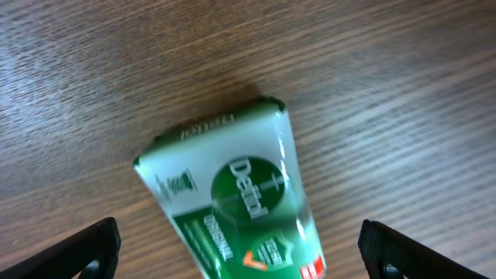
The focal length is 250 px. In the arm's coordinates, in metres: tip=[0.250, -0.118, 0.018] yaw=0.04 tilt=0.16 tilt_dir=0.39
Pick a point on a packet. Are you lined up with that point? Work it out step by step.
Packet: at (218, 169)
Going straight down, the gripper lands at: (243, 224)
Error right in the picture ≈ -0.009 m
Error up in the picture ≈ 0.024 m
Picture right, in the arm's axes = (cos(yaw), sin(yaw)) = (cos(0.04), sin(0.04)) = (0.999, 0.040)
Picture up, in the arm's axes = (-sin(yaw), cos(yaw)) = (-0.040, 0.999)
Move = error right × picture right + error up × picture up = -0.009 × (0.999, 0.040) + 0.024 × (-0.040, 0.999) = (-0.010, 0.024) m
Goal = tip + move = (0.250, -0.118) + (-0.010, 0.024) = (0.240, -0.094) m
Length of the move = √((-0.010)² + 0.024²) = 0.026 m
Lined up (within 0.02 m)? 0.026 ≥ 0.02, so no
